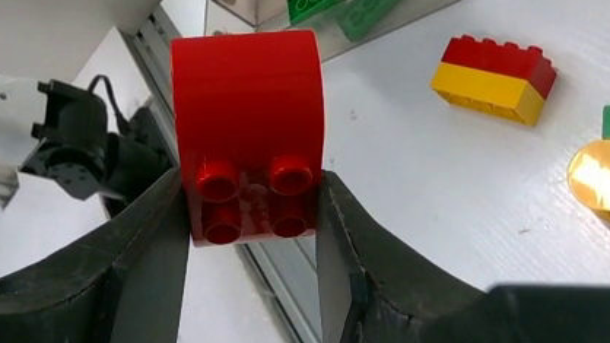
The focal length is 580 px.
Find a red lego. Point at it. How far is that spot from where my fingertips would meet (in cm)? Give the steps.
Where the fingertips would meet: pixel (252, 183), depth ≈ 14.9 cm
Red lego: pixel (248, 92), depth ≈ 11.9 cm
Forward = object depth - fingertip depth = 11.9 - 14.9 = -3.0 cm
Right of the fingertips ≈ 0.0 cm
Down from the fingertips ≈ -2.3 cm
Straight-line distance = sqrt(forward^2 + right^2 + down^2) = sqrt((-3.0)^2 + 0.0^2 + (-2.3)^2) = 3.8 cm
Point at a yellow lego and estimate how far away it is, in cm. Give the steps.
Pixel: (498, 95)
Edges: (434, 77), (541, 106)
Size in pixels = sqrt((541 - 434)^2 + (106 - 77)^2) = 111 px
Real size ≈ 6.8 cm
Depth = focal length * real size / size in pixels = 580 * 6.8 / 111 = 35.5 cm
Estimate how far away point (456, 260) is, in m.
0.358
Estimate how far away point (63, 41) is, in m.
0.799
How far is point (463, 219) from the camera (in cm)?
36.6
